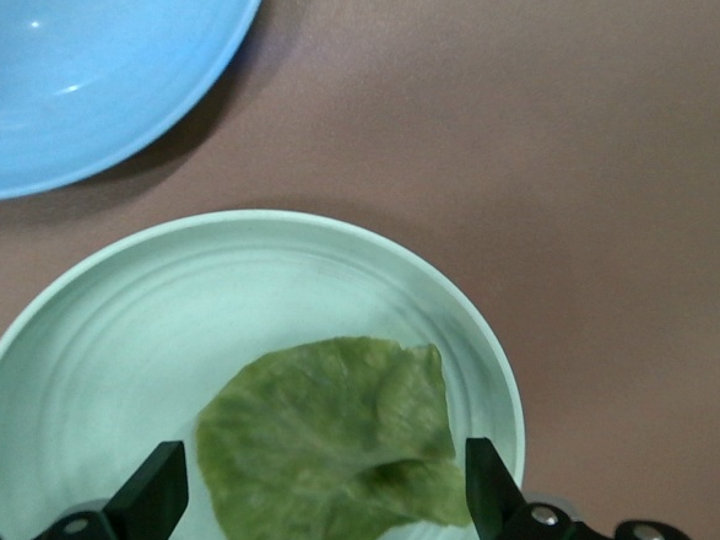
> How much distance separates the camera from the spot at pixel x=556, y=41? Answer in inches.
6.9 inches.
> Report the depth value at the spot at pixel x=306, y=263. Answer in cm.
Roughly 17.0 centimetres from the viewpoint.
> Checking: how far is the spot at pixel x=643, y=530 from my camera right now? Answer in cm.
I'd say 9.6 centimetres.
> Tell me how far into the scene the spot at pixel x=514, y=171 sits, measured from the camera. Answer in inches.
Looks like 7.2 inches.
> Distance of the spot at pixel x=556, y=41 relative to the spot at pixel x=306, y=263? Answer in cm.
It comes to 12.3 centimetres.
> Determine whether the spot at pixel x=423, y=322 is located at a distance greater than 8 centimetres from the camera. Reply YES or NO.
YES.
